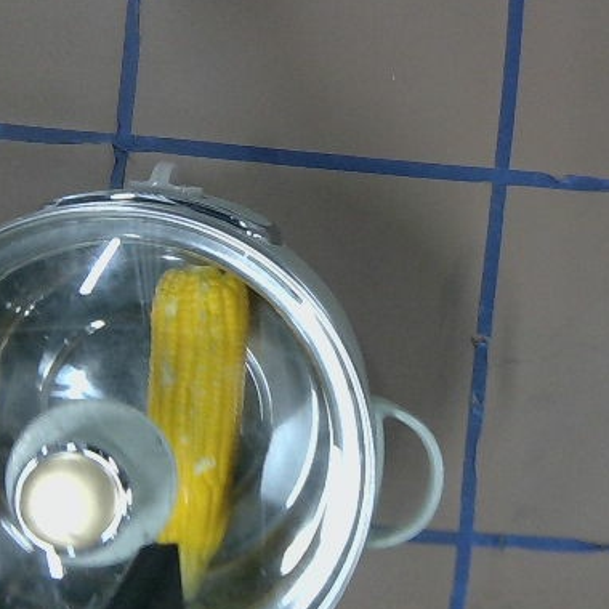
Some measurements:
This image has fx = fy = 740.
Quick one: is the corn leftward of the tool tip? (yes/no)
yes
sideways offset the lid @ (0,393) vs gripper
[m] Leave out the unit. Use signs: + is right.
-0.208
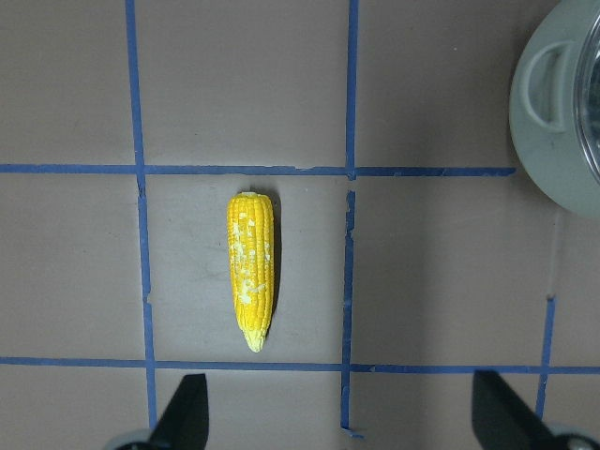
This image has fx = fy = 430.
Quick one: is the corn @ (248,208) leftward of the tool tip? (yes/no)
yes
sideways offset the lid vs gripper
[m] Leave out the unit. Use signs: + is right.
0.222
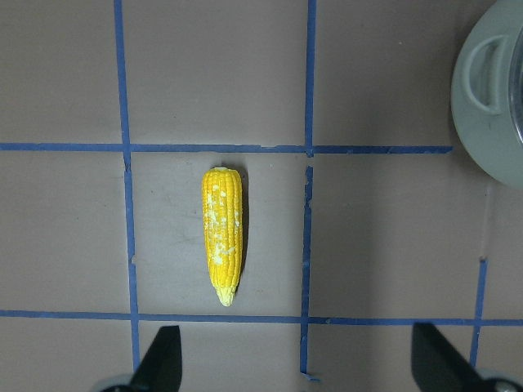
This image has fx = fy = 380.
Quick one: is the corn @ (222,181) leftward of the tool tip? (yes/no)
yes
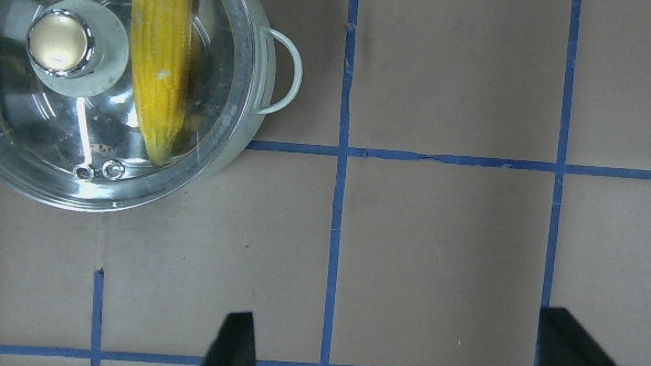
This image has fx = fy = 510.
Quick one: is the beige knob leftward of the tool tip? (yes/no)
yes
